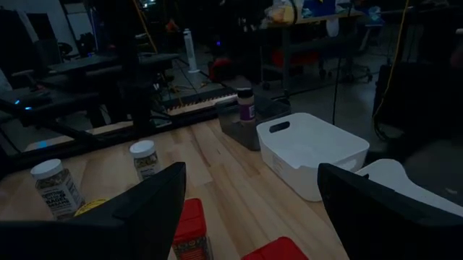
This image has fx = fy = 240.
From this camera angle, which side of the red square-capped spice jar at x=280, y=249 should you search to find the red-capped spice jar at x=190, y=244: right or left?
left
Wedging a spacer between the red square-capped spice jar at x=280, y=249 and the square red cap at x=192, y=230, should it be placed just left or right of the square red cap at x=192, y=230 in the image?
right
From the wrist camera's view, if the gripper slides right, is it moving away from or toward the square red cap at x=192, y=230?
away from
